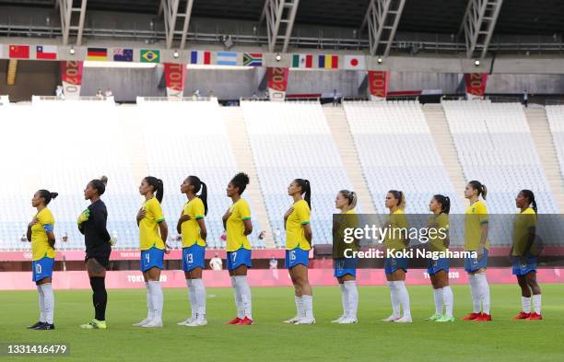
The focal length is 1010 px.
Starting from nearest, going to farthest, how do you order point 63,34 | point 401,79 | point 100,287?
point 100,287
point 63,34
point 401,79

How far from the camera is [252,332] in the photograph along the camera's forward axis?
15.6 meters

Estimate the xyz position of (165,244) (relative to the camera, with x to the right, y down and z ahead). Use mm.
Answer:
(-1948, 1063, 16953)

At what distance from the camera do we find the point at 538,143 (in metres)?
60.1

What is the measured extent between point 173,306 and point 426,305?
20.5 feet

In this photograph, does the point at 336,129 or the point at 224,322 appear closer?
the point at 224,322

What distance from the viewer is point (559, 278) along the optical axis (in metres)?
43.7

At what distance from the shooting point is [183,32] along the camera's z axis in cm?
5456

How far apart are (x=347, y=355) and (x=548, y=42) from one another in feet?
175

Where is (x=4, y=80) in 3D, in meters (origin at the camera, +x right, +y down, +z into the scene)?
(-16.12, -5.83, 58.88)

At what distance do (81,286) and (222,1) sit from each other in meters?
23.9

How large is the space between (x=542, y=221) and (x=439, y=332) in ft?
128

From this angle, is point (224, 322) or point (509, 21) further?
point (509, 21)

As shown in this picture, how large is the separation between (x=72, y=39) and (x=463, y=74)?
80.3ft

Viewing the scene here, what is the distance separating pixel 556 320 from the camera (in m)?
18.8

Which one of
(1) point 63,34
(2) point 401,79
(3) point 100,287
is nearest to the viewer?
(3) point 100,287

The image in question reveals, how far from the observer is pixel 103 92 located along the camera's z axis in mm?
60750

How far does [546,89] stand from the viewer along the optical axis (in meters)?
65.6

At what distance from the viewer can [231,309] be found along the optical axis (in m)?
23.3

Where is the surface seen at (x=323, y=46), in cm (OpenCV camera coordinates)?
(242, -792, 5975)

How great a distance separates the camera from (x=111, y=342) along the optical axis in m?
13.9

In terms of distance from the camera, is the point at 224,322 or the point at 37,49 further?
the point at 37,49

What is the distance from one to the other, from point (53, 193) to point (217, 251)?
103ft
